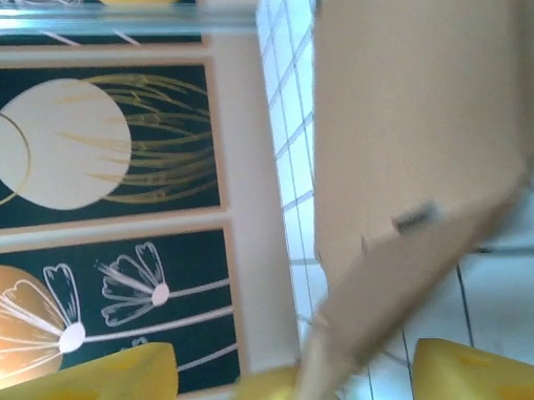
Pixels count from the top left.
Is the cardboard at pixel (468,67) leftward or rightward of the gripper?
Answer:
Right.
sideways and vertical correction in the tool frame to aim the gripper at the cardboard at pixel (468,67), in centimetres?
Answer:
Right 11.2 centimetres, then up 3.6 centimetres.
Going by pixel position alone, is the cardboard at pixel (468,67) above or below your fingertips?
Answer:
Above.
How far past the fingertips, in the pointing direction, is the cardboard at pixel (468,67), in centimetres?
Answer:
20.4 centimetres.
